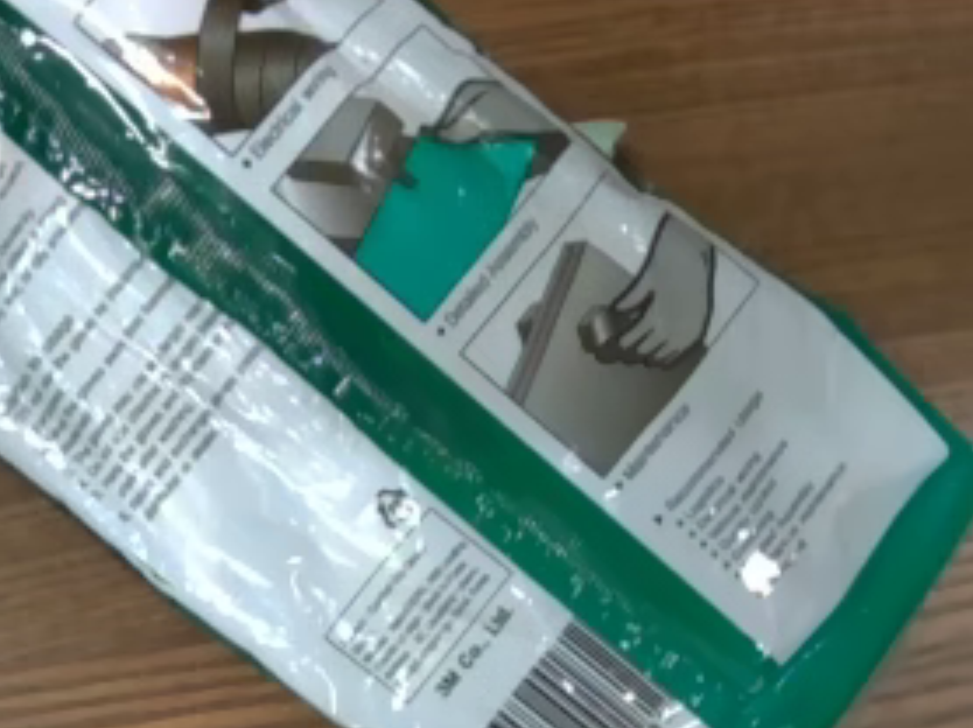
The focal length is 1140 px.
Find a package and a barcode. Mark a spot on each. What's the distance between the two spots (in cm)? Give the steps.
Package: pixel (96, 141), depth ≈ 21.3 cm
Barcode: pixel (586, 715), depth ≈ 23.2 cm
Offset across the image ≈ 14.6 cm
Depth offset = 23.2 − 21.3 = 1.9 cm
Straight-line distance = √(offset across the image² + depth offset²) = √(14.6² + 1.9²) = 14.7 cm
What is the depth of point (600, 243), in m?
0.22
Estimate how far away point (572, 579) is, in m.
0.23
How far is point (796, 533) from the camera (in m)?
0.23
